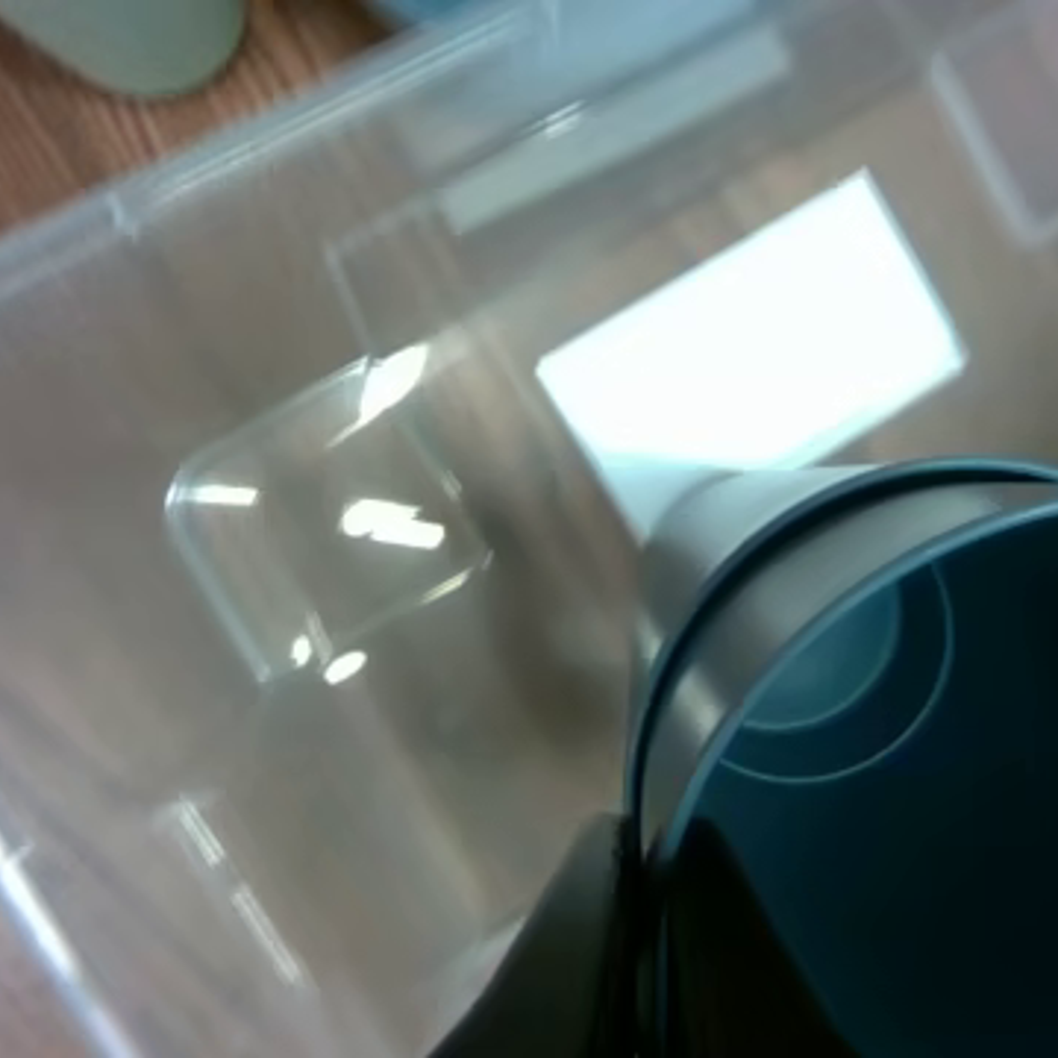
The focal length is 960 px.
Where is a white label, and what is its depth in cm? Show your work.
Pixel: (742, 310)
Edges: (601, 456), (921, 265)
Span in pixels = sqrt((921 - 601)^2 + (456 - 265)^2) = 373 px
Physical span ≈ 12.3 cm
Depth = focal length * physical span / span in pixels = 960 * 12.3 / 373 = 31.7 cm
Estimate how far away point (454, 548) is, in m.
0.294
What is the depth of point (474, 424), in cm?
29.5
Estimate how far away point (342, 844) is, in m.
0.291
